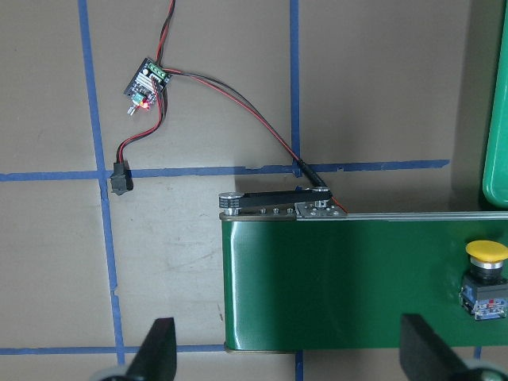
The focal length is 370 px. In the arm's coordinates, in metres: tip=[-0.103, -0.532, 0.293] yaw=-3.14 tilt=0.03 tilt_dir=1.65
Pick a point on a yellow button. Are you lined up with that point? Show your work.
Yellow button: at (484, 250)
Where the gripper would land: (269, 216)
Gap right in the image ≈ 0.220 m
Gap up in the image ≈ -0.037 m
Image right, in the arm's axes = (cos(yaw), sin(yaw)) = (cos(-3.14), sin(-3.14)) = (-1.000, -0.002)
Image up, in the arm's axes = (-sin(yaw), cos(yaw)) = (0.002, -1.000)
Move = gap right * image right + gap up * image up = 0.220 * (-1.000, -0.002) + (-0.037) * (0.002, -1.000) = (-0.220, 0.037) m
New position = tip + move = (-0.103, -0.532) + (-0.220, 0.037) = (-0.323, -0.495) m
Length of the move = sqrt((-0.220)^2 + 0.037^2) = 0.223 m
Lined up (within 0.02 m)? 0.223 >= 0.02, so no
